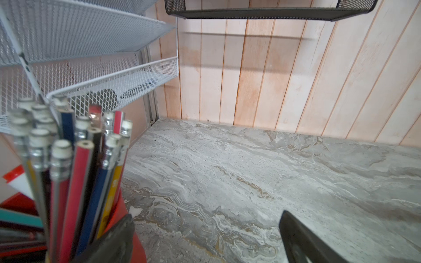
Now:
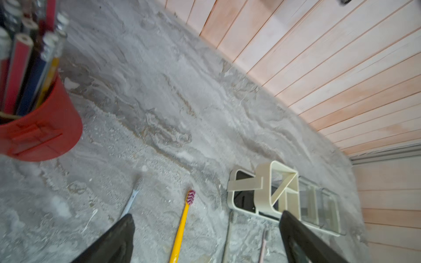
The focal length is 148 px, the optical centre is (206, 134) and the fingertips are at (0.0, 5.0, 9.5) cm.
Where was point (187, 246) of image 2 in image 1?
out of view
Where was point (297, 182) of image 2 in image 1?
out of view
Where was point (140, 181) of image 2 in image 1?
out of view
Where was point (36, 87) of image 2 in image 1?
[97, 211]
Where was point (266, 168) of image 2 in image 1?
out of view
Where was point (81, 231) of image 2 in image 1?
out of view
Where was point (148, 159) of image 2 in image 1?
out of view
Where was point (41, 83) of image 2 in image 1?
[102, 205]
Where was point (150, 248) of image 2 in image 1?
out of view
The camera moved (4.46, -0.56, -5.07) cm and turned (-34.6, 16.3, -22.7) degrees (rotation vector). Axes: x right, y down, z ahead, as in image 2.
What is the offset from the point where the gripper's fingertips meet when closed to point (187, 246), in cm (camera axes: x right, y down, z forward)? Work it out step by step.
Match in image 1: out of view, so can't triangulate
Depth by eye ~ 25.5 cm
Right of the camera ~ -3.3 cm
Down from the camera ~ 18.1 cm
From the fingertips = (right, down, depth) - fingertips = (-3.3, 18.1, 25.5) - (0.0, 5.0, 9.5) = (-3.3, 13.1, 16.0) cm
Would the fingertips close on that exact spot? no
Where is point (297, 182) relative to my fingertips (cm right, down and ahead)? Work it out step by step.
Match in image 1: out of view, so can't triangulate
Depth by eye ~ 27.0 cm
Right of the camera ~ 16.6 cm
Down from the camera ~ 8.2 cm
From the fingertips = (right, down, depth) - fingertips = (16.6, 8.2, 27.0) - (0.0, 5.0, 9.5) = (16.6, 3.2, 17.5) cm
Would the fingertips close on that exact spot? no
